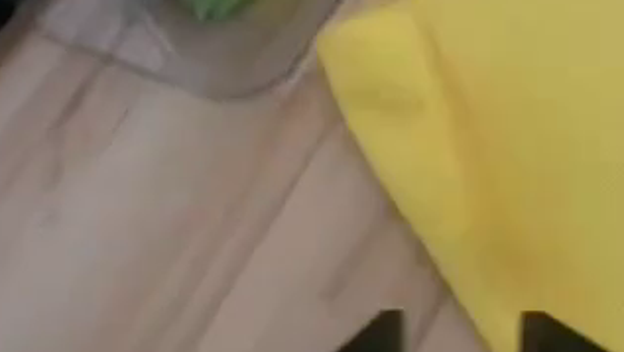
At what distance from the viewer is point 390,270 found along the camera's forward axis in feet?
0.710

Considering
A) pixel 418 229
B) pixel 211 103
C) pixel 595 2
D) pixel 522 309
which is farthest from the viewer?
pixel 211 103

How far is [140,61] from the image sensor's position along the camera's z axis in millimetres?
301

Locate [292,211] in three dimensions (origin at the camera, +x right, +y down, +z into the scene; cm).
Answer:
(-0.6, 1.3, 24.0)

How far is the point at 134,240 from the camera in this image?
0.835 ft

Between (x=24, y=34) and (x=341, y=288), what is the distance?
211 mm

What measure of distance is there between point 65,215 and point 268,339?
10.5cm

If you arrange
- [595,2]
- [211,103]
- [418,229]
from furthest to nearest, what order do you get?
[211,103] → [595,2] → [418,229]

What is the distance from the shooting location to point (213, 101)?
0.911 ft

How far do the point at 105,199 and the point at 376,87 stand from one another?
0.116m

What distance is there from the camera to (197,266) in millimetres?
240

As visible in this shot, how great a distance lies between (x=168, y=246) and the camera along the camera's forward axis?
24.8 cm

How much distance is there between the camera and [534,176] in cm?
21.7

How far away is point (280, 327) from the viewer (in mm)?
218

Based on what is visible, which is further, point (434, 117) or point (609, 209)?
point (434, 117)

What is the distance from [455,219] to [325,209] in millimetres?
48

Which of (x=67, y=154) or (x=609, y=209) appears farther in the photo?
(x=67, y=154)

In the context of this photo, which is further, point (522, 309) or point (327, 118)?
point (327, 118)

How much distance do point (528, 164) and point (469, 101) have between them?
0.117ft

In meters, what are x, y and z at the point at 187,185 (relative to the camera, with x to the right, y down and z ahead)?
(-0.047, 0.005, 0.260)

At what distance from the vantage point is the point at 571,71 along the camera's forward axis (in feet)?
0.765

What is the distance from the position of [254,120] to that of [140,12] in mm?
90

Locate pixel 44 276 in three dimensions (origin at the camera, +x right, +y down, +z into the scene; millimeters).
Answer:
(-100, 39, 259)
